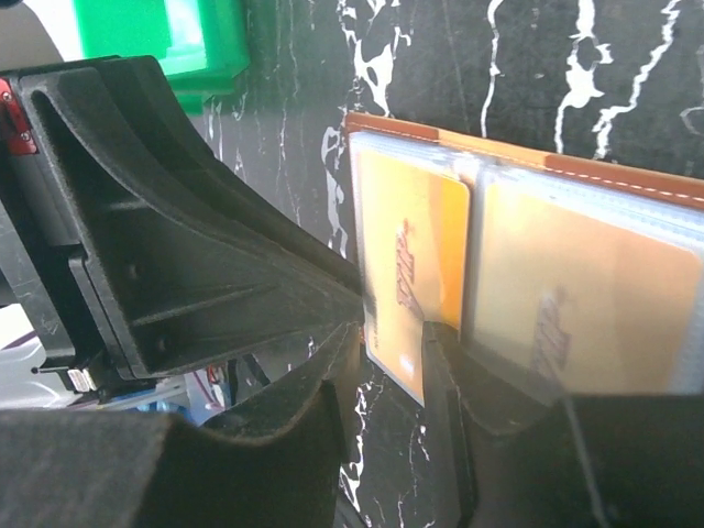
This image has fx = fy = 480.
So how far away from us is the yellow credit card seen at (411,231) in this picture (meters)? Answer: about 0.152 m
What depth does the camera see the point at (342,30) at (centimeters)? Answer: about 19.8 cm
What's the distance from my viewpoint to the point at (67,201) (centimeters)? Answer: about 14.4 cm
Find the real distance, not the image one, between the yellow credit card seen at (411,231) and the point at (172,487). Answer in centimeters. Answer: about 12.5 cm
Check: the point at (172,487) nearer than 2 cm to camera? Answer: nope
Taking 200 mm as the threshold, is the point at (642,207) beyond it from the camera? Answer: nope
